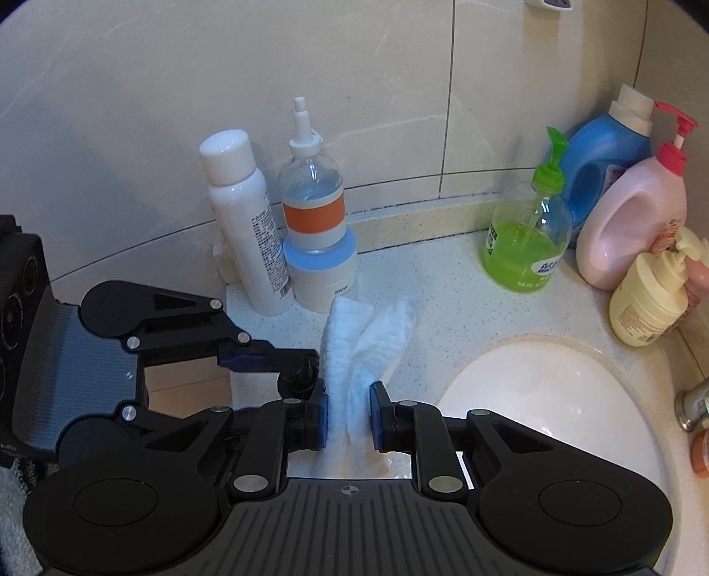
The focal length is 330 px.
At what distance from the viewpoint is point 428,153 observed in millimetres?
293

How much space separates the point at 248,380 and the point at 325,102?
24.6 cm

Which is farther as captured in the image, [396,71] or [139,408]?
[396,71]

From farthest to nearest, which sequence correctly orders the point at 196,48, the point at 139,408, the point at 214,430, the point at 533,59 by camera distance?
1. the point at 533,59
2. the point at 196,48
3. the point at 139,408
4. the point at 214,430

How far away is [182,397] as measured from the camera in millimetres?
484

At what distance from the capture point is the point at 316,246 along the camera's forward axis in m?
0.27

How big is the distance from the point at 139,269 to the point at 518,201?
0.39m

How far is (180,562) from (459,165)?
363mm

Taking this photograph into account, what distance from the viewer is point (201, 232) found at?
0.30 m

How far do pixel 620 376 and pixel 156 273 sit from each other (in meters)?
0.52

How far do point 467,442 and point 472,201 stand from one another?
0.32m

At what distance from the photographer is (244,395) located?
271mm

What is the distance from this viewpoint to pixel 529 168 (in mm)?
328

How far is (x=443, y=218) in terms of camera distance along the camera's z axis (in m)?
0.35

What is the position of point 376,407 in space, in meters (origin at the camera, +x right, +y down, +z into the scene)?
(0.009, 0.033, 0.109)

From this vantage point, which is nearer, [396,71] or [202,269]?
[396,71]

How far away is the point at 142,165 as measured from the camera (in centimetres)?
22.5

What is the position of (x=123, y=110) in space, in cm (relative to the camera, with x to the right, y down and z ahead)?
(-18.0, -15.8, 18.1)

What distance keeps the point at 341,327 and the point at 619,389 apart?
331 millimetres

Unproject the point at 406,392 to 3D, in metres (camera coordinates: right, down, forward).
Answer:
(0.046, 0.069, 0.267)

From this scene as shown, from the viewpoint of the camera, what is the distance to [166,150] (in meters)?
0.23

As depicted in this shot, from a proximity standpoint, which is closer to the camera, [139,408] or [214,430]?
[214,430]

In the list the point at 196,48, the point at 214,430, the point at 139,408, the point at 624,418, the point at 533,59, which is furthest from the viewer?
the point at 624,418
